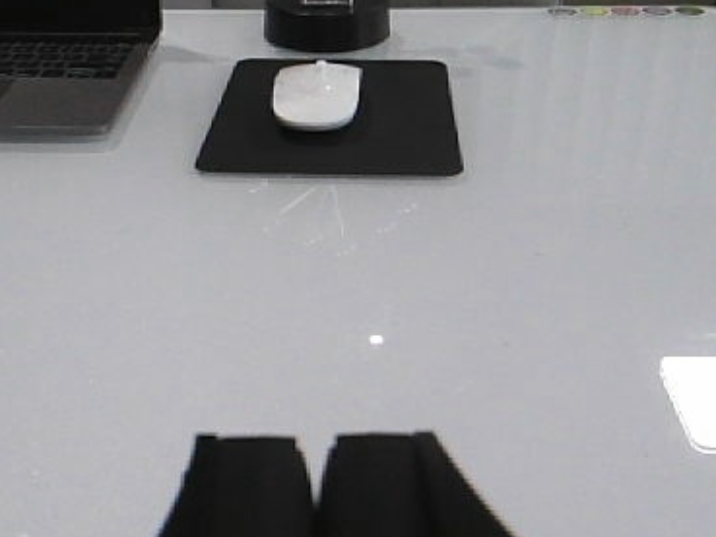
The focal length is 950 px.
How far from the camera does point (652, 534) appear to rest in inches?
13.23

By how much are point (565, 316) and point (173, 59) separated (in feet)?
1.412

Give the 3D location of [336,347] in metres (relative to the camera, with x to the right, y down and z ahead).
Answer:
(-0.010, 0.035, 0.423)

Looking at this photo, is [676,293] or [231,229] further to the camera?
[231,229]

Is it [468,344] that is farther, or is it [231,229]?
[231,229]

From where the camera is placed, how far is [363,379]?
40.4cm

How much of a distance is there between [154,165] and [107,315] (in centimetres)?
16.3

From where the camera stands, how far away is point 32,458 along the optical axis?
0.357 metres

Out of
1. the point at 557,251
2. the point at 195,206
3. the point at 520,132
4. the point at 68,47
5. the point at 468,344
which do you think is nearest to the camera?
the point at 468,344

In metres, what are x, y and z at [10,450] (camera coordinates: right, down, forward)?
(-0.133, 0.070, 0.361)

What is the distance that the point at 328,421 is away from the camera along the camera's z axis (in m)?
0.381

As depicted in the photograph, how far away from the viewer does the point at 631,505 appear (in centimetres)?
34.7

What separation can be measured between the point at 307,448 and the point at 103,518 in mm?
79

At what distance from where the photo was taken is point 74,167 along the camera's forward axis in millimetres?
576

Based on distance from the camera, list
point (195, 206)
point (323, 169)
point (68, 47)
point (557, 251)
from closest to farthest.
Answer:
point (557, 251), point (195, 206), point (323, 169), point (68, 47)

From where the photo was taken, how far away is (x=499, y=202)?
54.6cm

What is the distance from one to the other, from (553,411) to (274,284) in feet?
0.494

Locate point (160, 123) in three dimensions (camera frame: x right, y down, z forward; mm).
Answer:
(-134, -98, 637)

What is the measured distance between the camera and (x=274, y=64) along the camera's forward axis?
0.735 m

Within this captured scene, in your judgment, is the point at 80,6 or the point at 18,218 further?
the point at 80,6

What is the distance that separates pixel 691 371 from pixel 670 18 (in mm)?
523

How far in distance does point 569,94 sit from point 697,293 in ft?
0.855

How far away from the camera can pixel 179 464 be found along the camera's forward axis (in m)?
0.358
